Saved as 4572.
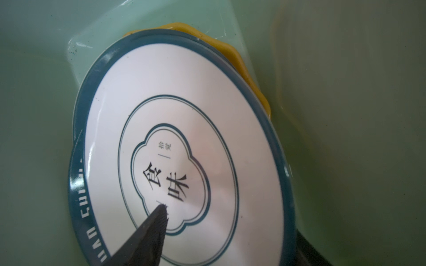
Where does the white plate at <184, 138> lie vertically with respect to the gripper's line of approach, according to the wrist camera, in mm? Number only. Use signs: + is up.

38

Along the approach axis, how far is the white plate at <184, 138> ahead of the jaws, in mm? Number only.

22

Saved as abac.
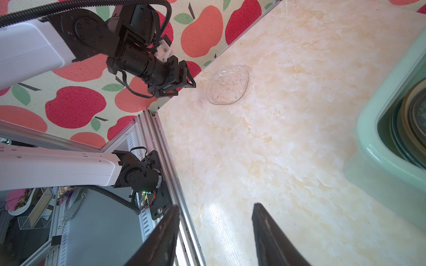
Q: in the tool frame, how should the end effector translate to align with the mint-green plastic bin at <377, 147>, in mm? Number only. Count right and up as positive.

(151, 10)

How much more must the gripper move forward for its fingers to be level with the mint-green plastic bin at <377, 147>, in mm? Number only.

51

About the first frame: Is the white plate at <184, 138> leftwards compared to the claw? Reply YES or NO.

YES

